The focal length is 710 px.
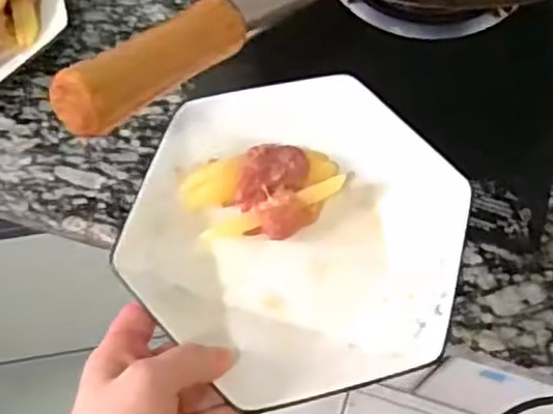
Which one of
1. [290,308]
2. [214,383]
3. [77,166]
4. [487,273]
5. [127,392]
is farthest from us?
[77,166]

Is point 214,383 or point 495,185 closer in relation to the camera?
point 214,383

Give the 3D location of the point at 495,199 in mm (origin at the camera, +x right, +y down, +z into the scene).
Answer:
(182, -6, 577)

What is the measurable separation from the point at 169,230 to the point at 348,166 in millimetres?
119

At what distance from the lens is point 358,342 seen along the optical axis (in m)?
0.41

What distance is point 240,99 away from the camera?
455 millimetres

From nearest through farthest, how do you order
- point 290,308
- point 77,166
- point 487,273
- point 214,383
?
point 214,383, point 290,308, point 487,273, point 77,166

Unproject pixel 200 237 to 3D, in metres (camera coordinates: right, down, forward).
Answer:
(-0.045, 0.018, 0.438)

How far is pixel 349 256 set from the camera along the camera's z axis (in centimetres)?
43.8

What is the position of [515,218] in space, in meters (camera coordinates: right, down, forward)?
(0.196, 0.010, 0.570)

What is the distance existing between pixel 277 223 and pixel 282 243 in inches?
0.67

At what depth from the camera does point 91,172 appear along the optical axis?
0.63 m

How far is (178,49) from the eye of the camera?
1.202ft

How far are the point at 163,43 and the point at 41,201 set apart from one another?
0.999 feet

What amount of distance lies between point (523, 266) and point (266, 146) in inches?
10.06

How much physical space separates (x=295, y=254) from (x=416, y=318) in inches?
3.29

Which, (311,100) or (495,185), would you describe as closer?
(311,100)

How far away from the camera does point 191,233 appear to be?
43.9cm

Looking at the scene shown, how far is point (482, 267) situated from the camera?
56.6 centimetres

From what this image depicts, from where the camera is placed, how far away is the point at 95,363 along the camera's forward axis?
0.37 m

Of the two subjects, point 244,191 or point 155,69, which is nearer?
point 155,69

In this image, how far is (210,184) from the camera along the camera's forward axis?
452 mm

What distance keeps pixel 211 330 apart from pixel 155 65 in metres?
0.15
